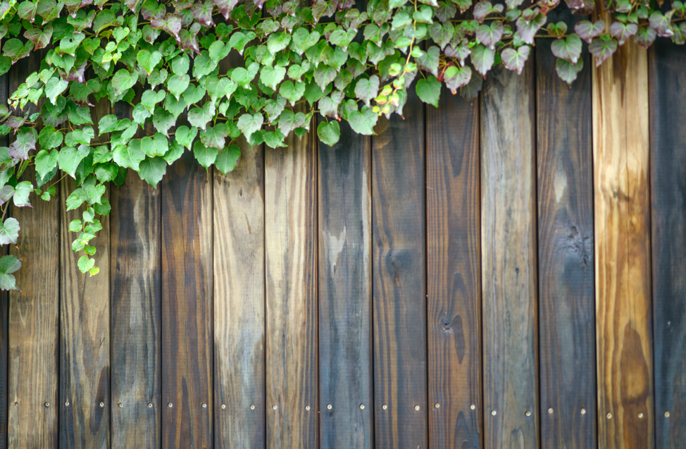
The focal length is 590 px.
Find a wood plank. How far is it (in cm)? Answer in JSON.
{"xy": [567, 251], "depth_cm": 148.7}
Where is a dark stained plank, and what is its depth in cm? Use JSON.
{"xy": [346, 291], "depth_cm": 154.1}
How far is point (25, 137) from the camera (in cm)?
156.6
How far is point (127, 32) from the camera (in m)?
1.49
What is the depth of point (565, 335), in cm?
148.0
